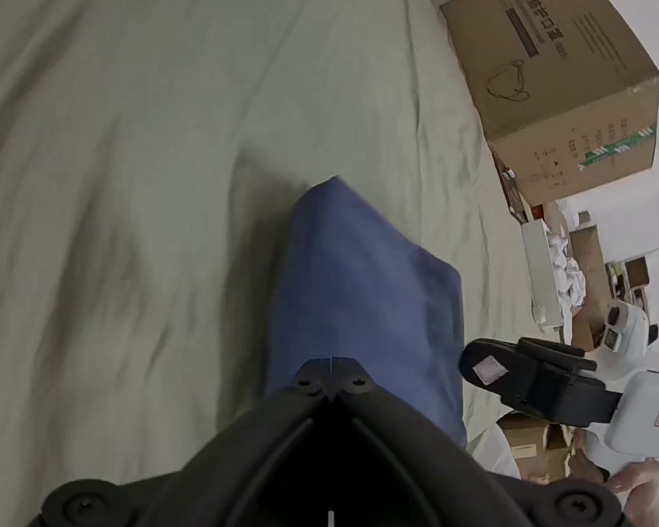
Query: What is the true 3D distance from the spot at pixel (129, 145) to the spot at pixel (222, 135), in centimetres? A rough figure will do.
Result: 6
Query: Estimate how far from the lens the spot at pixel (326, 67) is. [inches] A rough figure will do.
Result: 12
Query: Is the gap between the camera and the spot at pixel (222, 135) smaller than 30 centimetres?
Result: yep
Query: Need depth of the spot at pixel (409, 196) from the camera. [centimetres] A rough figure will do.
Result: 37
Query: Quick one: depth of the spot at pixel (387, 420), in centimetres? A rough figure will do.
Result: 8
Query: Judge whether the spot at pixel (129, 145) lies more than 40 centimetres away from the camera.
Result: nope
